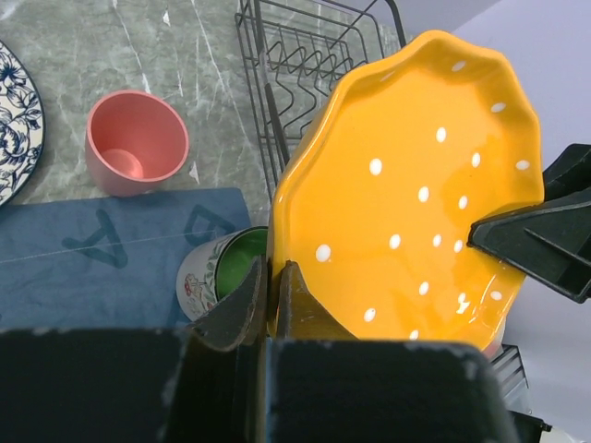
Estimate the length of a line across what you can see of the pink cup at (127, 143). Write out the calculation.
Physical size ≈ 7.9 cm
Edge pixels: (86, 143), (187, 143)
Size in the image = 187 - 86 = 101 px
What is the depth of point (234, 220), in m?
0.440
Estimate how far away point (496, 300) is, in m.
0.236
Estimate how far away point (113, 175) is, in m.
0.286
